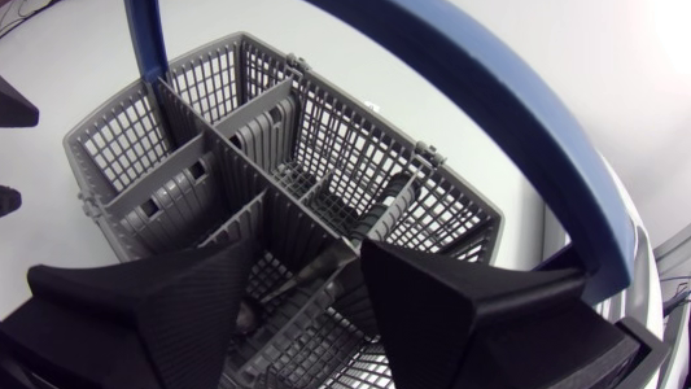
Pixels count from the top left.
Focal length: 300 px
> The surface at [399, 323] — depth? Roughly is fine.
Roughly 8 centimeters from the viewpoint.
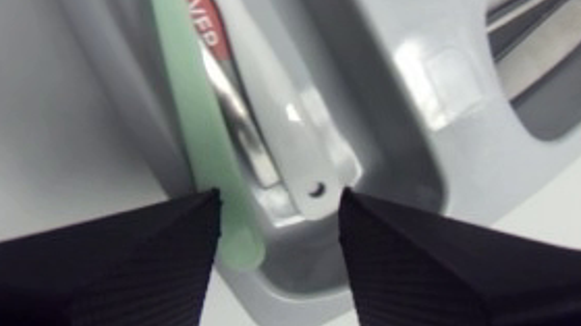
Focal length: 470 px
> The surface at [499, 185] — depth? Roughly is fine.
Roughly 13 centimeters from the viewpoint.
